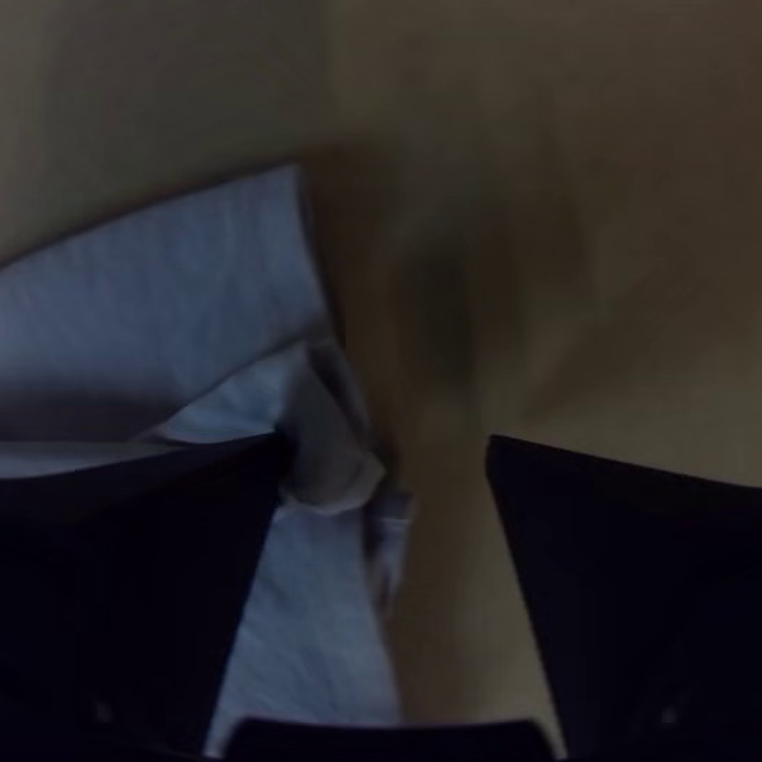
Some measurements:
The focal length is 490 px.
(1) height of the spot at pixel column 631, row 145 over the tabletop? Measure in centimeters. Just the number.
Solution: 0
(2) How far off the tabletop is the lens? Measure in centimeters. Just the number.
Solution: 12
